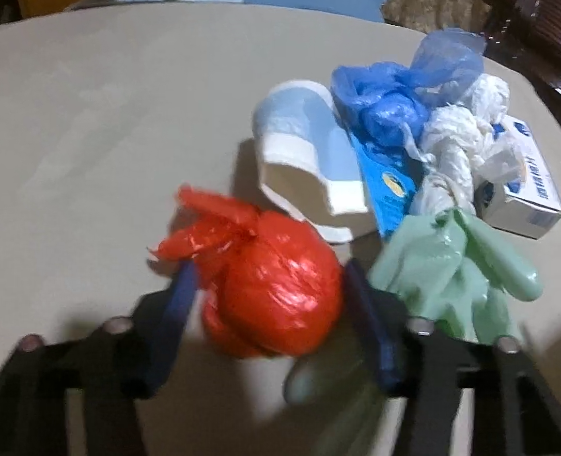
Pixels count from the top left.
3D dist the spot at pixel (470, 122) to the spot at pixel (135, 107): 23.9cm
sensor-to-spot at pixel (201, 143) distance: 19.8cm
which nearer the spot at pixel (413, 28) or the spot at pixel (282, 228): the spot at pixel (282, 228)
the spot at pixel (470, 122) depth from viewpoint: 16.0cm
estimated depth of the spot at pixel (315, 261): 11.1cm
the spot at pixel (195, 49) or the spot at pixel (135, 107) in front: the spot at pixel (135, 107)
